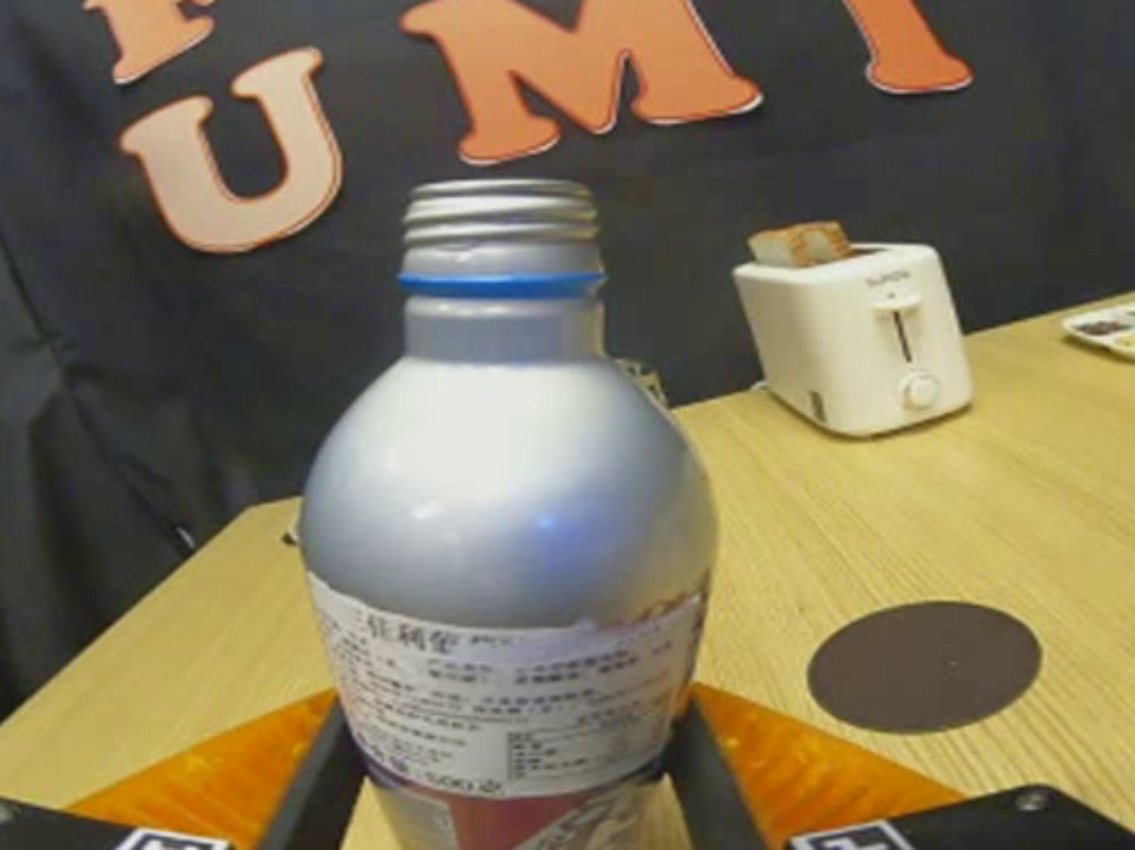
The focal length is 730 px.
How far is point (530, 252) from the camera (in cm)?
9.5
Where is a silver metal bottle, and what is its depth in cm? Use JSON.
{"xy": [508, 523], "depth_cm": 9.1}
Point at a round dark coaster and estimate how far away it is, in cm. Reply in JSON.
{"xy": [925, 664], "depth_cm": 23.4}
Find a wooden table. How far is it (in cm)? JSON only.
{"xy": [1059, 501], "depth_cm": 29.5}
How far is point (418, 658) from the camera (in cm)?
9.8
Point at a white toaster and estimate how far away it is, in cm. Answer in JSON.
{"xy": [860, 333], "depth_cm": 44.6}
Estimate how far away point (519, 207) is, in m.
0.094
